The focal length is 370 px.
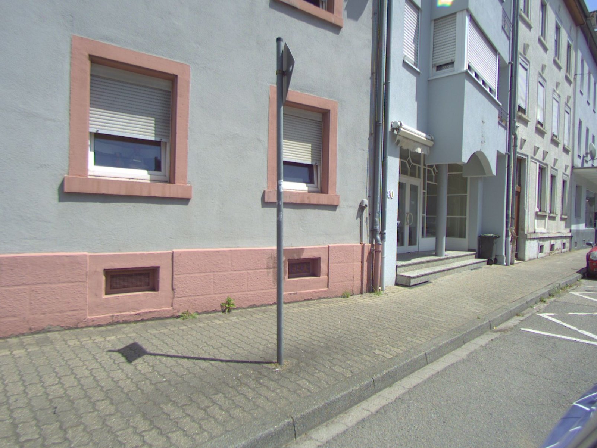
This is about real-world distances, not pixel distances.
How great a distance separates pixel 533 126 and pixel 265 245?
12741mm

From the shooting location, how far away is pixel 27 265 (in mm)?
3873

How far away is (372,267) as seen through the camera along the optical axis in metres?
6.87

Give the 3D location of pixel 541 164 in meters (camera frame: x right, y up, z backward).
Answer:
(10.01, 2.37, -15.57)

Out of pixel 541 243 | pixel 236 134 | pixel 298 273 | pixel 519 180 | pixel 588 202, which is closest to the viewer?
pixel 236 134

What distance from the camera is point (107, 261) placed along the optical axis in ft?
14.2

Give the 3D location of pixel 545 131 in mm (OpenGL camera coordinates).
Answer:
(9911, 3573, -15147)

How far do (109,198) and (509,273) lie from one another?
31.5 feet

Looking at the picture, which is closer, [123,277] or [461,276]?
[123,277]

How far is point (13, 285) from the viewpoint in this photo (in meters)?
3.79

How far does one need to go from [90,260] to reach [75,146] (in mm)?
1280

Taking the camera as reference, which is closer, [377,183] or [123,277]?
[123,277]

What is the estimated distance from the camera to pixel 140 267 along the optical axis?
15.0 ft

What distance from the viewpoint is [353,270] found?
21.5 feet

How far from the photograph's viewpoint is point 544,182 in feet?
52.0

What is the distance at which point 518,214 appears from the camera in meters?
13.7

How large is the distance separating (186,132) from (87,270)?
206 cm

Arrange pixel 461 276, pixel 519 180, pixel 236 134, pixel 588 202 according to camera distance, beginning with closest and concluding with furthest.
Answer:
1. pixel 236 134
2. pixel 461 276
3. pixel 519 180
4. pixel 588 202

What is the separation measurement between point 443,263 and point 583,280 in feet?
13.4

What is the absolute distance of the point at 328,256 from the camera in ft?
20.5

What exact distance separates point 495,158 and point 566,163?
1080cm

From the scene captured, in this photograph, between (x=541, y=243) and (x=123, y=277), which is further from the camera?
(x=541, y=243)

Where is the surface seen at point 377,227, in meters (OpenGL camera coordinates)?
(1.44, -0.06, -6.87)
